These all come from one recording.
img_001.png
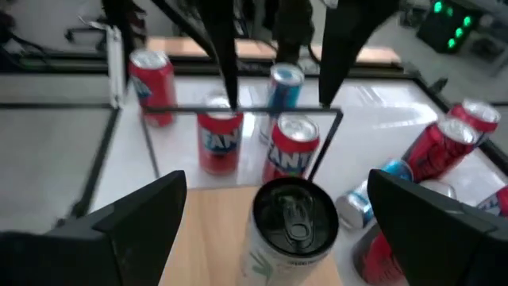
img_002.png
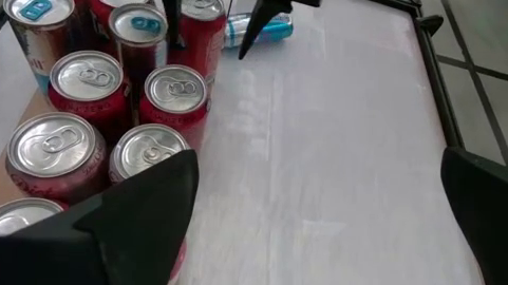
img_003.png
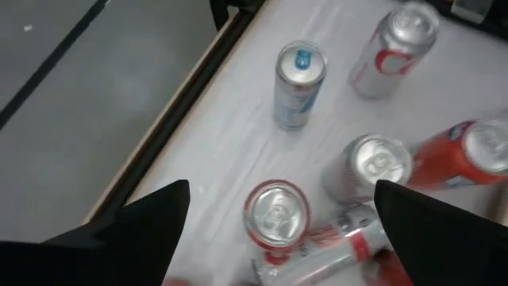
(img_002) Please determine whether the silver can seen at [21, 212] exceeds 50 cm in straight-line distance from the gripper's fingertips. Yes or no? no
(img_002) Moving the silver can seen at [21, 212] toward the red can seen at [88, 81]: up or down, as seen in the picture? up
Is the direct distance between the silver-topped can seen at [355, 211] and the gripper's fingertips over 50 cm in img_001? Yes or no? no
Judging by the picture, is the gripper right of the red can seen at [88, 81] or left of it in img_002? right
